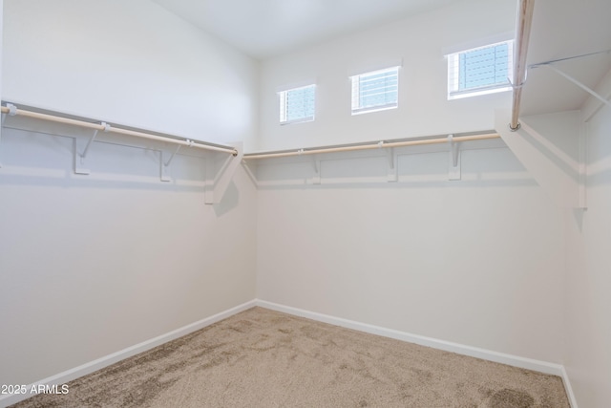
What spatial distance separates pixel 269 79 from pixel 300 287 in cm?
233

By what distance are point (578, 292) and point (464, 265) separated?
2.48 feet

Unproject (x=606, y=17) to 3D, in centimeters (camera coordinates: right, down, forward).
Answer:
(93, -58, 101)

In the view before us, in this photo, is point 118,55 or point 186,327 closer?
point 118,55

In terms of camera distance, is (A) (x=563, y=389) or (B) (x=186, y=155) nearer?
(A) (x=563, y=389)

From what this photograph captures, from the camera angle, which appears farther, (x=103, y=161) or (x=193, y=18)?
(x=193, y=18)

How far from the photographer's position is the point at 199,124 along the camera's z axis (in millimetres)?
3102

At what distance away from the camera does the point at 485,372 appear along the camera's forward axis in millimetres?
2328

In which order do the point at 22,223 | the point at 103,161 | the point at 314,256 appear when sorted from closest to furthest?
the point at 22,223, the point at 103,161, the point at 314,256

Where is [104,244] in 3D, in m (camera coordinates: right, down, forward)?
(-1.46, 0.29, 2.37)

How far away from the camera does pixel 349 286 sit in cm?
315

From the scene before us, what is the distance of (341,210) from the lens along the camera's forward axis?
3.19 meters

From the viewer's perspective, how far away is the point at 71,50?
220 cm

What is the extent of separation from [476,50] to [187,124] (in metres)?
2.52

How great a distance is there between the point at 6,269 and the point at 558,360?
3624 millimetres

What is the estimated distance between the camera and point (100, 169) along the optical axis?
2.35 metres

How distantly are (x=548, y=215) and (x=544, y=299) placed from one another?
601 mm

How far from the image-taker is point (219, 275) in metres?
3.29

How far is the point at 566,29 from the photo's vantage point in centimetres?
107

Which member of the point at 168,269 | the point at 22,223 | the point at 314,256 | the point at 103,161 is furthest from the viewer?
the point at 314,256

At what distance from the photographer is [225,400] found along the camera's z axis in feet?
6.56

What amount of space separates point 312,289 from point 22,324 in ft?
7.46

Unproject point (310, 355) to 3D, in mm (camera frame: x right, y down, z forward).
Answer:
(41, 1188, 2559)
